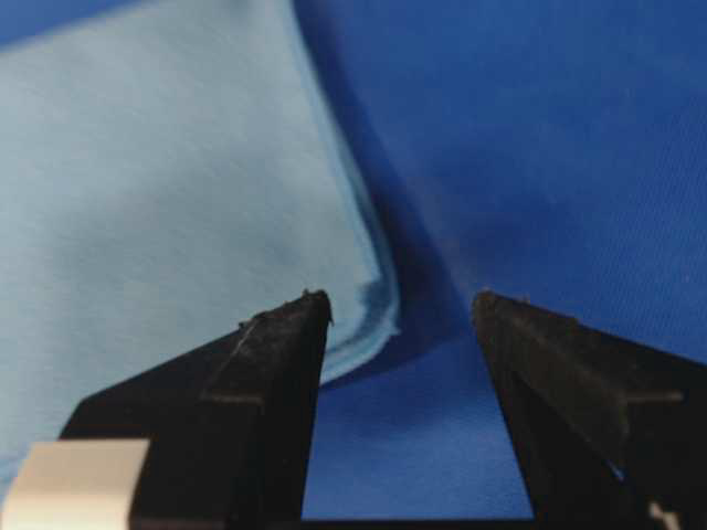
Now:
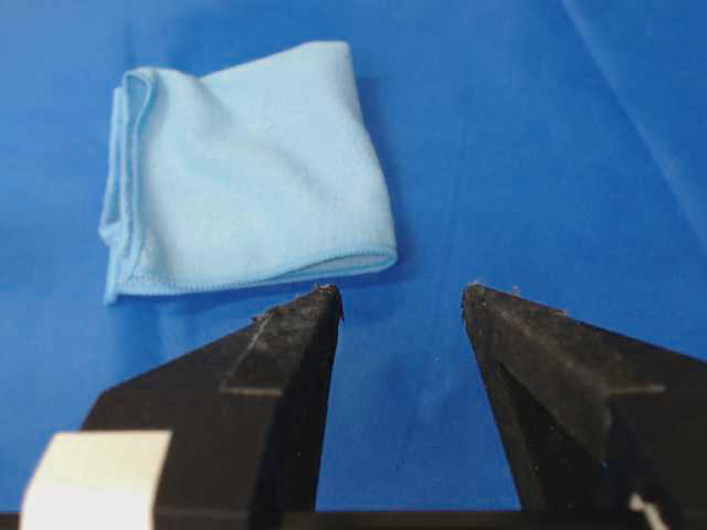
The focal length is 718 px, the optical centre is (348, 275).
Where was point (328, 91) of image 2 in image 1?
out of view
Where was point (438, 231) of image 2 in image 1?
hidden
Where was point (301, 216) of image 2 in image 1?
out of view
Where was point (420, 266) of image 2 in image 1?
hidden
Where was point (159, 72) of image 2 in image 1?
out of view
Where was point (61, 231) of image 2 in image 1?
out of view
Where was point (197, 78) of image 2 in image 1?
out of view
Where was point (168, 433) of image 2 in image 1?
on the gripper
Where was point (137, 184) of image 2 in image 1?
out of view
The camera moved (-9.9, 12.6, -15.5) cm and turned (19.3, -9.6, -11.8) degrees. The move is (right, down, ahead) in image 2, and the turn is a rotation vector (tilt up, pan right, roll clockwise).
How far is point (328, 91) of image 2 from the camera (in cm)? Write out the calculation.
Match in image 1: out of view, so can't triangulate
Depth by eye ≈ 39.8 cm
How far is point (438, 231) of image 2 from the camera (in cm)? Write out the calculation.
Match in image 1: hidden, so can't triangulate
Depth by eye ≈ 36.0 cm
